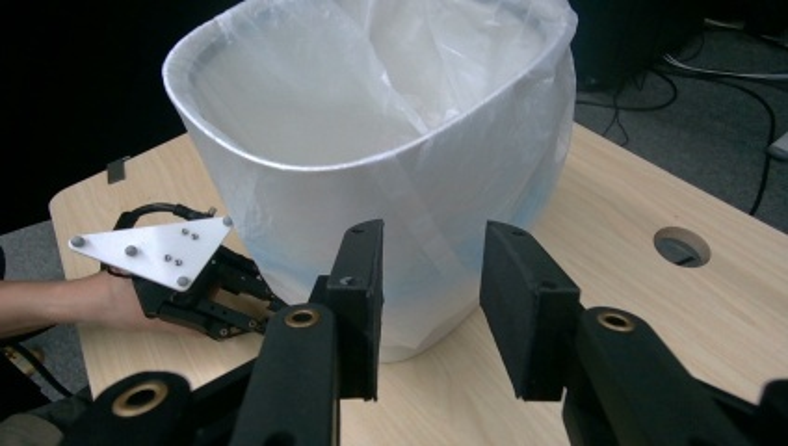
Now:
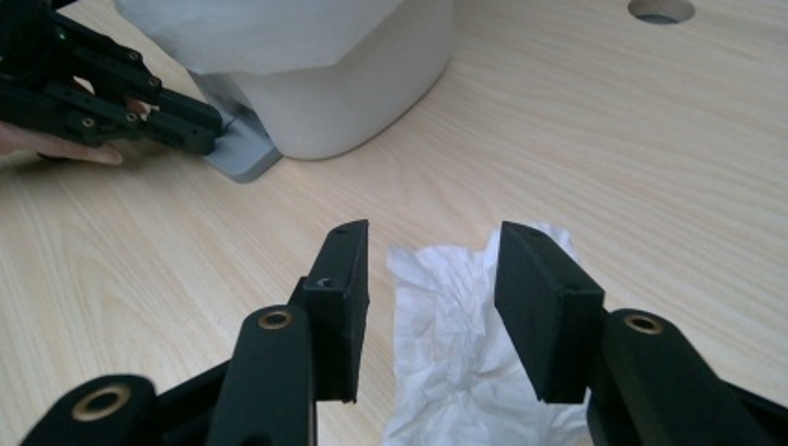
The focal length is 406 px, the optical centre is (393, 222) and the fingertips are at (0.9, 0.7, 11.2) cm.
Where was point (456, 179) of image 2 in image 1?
[492, 406]
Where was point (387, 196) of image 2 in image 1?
[436, 411]
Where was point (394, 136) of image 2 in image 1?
[447, 349]
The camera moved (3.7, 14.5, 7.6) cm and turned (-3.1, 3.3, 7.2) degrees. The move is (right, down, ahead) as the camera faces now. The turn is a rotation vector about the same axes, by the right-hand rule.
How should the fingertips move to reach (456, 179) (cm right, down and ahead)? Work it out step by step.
Same point in image 1: (492, 406)
Lens distortion: small
Corrected for the turn = (492, 406) rotated by (3.1, -3.3, -7.2) degrees = (486, 366)
Shift in y = 366 - 179 = 187 px
Pixels from centre = 366 - 222 = 144 px
Depth = (focal length · move down - pixels from centre · move ahead) / shift = (406 · 14.5 - 144 · 7.6) / 187 = (5887 - 1094.4) / 187 = 4792.6 / 187 = 25.6 cm
Right of the camera = (x - centre x) · depth / focal length = (456 - 393) · 25.6 / 406 = 4.0 cm
Down from the camera = (y - centre y) · depth / focal length = (179 - 222) · 25.6 / 406 = -2.7 cm
Offset = (right, down, depth) - fingertips = (4.0, -2.7, 25.6) - (0.9, 0.7, 11.2) = (3.1, -3.4, 14.4) cm
Would the fingertips close on that exact spot? no
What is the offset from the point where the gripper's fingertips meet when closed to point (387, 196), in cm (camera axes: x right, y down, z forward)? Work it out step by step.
Same point in image 1: (436, 411)
Lens distortion: small
Corrected for the turn = (436, 411) rotated by (3.1, -3.3, -7.2) degrees = (433, 379)
Shift in y = 379 - 196 = 183 px
Pixels from centre = 379 - 222 = 157 px
Depth = (focal length · move down - pixels from centre · move ahead) / shift = (406 · 14.5 - 157 · 7.6) / 183 = (5887 - 1193.2) / 183 = 4693.8 / 183 = 25.6 cm
Right of the camera = (x - centre x) · depth / focal length = (387 - 393) · 25.6 / 406 = -0.4 cm
Down from the camera = (y - centre y) · depth / focal length = (196 - 222) · 25.6 / 406 = -1.6 cm
Offset = (right, down, depth) - fingertips = (-0.4, -1.6, 25.6) - (0.9, 0.7, 11.2) = (-1.3, -2.3, 14.4) cm
Would the fingertips close on that exact spot? no
